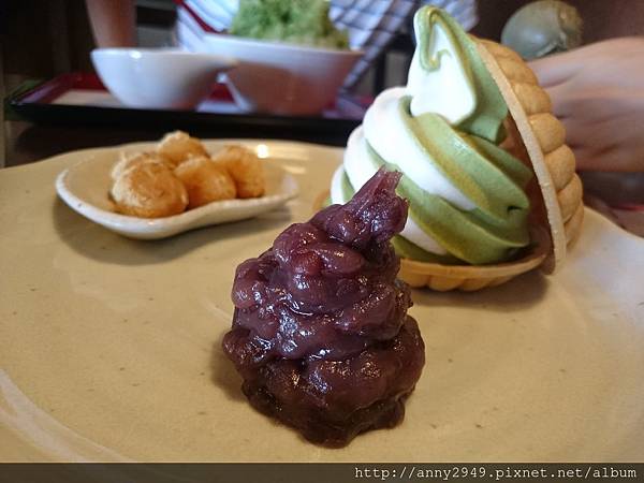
**Would the red bean paste mound go between two walls 100mm apart?**
Yes.

**From end to end, how long is the red bean paste mound?**
It's 74mm long.

**How much length does the white oval dish have?**
It comes to about 90mm.

**What is the length of the soft serve swirl at its widest or tallest, whichever is longer?**
I'd put the soft serve swirl at 86mm.

**Which of the two, the red bean paste mound or the soft serve swirl, is further from the camera?**
My answer is the soft serve swirl.

